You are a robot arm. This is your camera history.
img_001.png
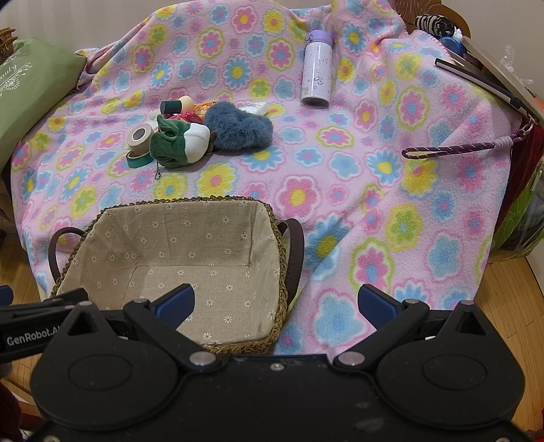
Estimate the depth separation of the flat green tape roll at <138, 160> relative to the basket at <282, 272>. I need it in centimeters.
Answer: ~12.3 cm
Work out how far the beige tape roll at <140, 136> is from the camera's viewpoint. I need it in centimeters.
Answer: ~35.8 cm
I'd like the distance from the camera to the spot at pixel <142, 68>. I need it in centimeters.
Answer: ~47.0 cm
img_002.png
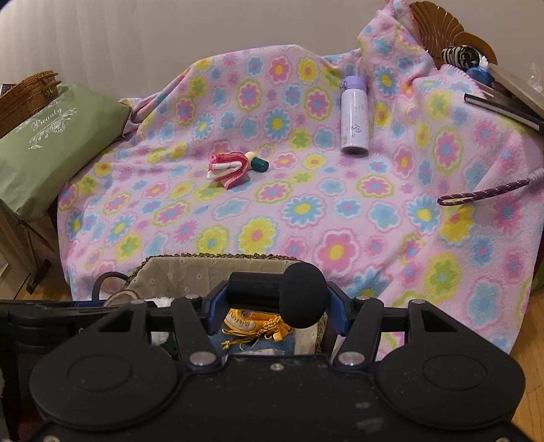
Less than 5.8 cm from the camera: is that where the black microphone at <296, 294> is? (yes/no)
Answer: no
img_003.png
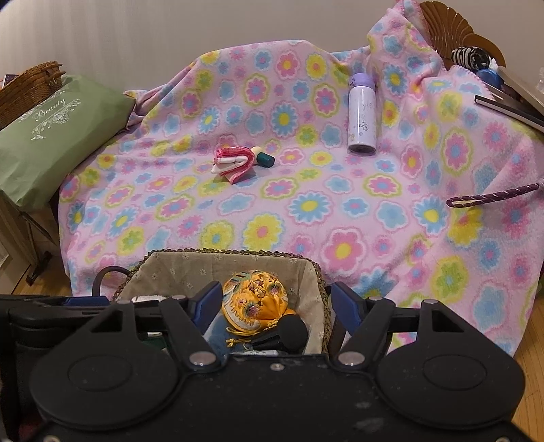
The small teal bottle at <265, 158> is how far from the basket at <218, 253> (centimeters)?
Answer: ~25.9 cm
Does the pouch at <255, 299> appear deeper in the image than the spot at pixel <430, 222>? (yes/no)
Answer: no
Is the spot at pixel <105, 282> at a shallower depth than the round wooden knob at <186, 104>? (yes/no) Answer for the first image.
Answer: yes
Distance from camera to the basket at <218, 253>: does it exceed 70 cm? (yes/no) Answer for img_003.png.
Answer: no
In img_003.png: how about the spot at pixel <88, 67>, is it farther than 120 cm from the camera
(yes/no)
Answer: no
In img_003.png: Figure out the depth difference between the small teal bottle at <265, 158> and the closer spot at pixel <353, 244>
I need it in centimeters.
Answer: ~18.6 cm
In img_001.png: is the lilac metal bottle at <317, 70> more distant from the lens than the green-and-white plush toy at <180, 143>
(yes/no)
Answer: yes
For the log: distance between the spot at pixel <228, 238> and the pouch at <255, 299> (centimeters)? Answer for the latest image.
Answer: ~11.4 cm
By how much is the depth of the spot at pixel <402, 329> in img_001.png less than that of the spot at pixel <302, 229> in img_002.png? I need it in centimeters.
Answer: 28.5 cm
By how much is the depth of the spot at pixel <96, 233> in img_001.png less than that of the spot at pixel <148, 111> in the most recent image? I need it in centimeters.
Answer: 37.3 cm
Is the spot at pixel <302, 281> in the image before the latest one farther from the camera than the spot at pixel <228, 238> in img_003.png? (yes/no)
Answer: no
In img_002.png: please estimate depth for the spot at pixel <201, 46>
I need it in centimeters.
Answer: ~53.8 cm
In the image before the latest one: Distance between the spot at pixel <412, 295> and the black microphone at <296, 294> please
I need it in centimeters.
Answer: ~21.2 cm
